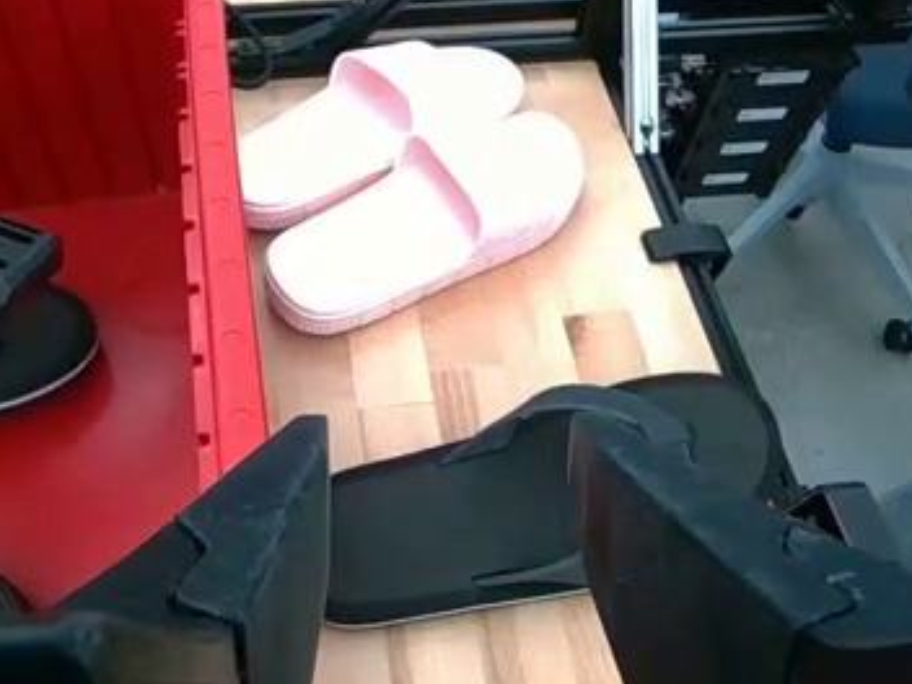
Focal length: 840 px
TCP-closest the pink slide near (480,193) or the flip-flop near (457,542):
the flip-flop
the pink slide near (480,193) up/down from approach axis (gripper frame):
down: 6.7 cm
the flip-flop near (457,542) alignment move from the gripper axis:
right: 3.2 cm, then down: 22.1 cm
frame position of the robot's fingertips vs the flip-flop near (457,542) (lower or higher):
higher
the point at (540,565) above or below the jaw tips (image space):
below
